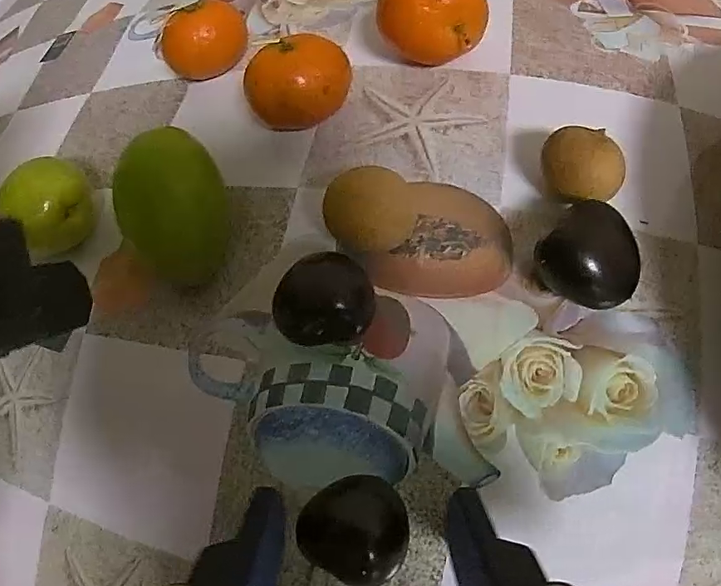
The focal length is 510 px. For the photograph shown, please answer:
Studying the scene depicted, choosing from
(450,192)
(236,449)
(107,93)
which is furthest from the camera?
(107,93)

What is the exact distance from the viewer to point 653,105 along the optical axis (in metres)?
0.158

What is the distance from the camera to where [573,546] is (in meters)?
0.111

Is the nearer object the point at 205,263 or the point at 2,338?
the point at 2,338

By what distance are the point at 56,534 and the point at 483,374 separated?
0.487ft

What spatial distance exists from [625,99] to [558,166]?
0.198 ft

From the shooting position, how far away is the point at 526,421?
0.126 m

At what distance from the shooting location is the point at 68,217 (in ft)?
0.530

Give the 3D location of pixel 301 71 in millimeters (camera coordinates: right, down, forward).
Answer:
(-19, -73, 155)

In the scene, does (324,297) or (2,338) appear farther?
(324,297)

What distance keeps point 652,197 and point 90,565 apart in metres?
0.218

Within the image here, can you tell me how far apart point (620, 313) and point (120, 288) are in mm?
163

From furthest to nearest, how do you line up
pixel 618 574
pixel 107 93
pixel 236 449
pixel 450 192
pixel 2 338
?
pixel 107 93 > pixel 450 192 > pixel 236 449 > pixel 618 574 > pixel 2 338

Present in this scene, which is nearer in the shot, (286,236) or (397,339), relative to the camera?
(397,339)

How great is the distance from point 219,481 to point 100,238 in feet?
0.351

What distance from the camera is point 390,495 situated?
0.114m

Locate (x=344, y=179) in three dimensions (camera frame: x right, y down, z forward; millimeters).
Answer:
(-5, -32, 143)

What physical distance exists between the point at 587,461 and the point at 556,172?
81mm

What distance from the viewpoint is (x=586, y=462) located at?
11.9cm

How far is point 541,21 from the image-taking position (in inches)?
7.18

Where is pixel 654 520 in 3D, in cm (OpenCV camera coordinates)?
(7.9, 5.7, 10.9)

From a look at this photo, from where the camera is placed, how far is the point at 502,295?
141 mm

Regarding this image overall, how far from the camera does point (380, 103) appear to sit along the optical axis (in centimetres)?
17.7
